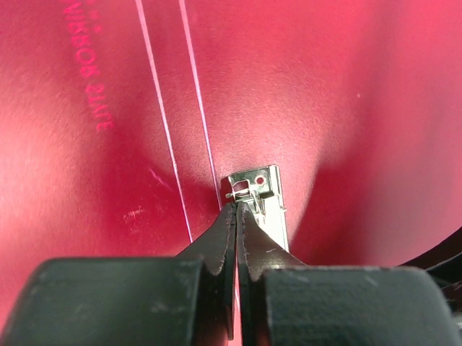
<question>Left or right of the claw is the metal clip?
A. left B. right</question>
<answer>B. right</answer>
